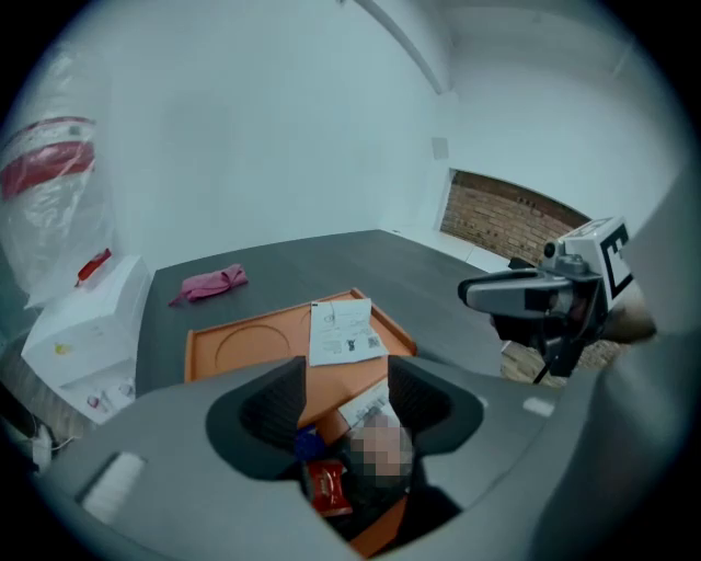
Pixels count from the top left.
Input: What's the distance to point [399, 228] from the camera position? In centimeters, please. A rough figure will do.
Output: ~115cm
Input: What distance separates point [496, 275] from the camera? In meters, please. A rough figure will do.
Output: ~0.15m
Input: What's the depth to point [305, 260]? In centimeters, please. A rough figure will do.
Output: ~53cm
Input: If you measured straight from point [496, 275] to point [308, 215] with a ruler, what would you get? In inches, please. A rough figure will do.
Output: ~26in
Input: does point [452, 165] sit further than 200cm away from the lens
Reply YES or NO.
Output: NO
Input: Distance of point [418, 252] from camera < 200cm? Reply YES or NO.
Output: YES
